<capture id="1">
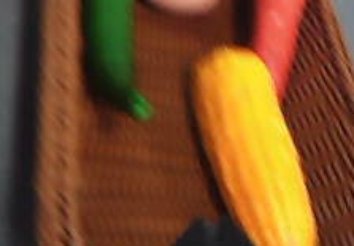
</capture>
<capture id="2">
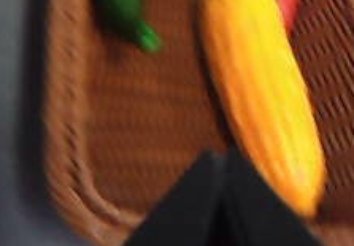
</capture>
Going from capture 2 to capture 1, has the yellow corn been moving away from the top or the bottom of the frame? the top
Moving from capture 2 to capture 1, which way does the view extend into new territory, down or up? up
